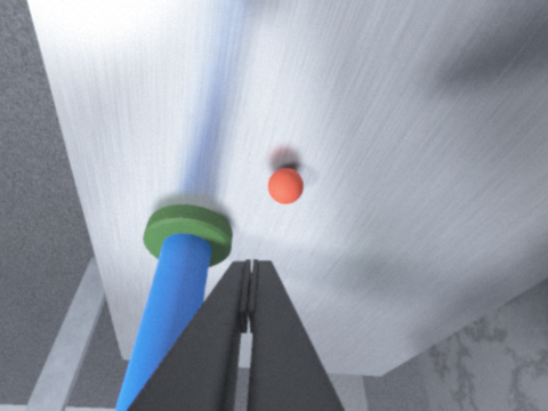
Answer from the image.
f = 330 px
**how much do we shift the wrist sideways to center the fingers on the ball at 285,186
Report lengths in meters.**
Right by 0.019 meters

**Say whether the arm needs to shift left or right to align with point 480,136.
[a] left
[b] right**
[b]

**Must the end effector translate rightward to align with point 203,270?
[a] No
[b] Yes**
[a]

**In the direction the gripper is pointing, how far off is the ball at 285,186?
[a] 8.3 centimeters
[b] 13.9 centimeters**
[b]

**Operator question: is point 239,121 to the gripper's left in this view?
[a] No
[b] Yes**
[b]

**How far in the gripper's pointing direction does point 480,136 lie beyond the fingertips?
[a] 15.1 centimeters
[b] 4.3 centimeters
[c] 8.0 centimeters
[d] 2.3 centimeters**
[a]

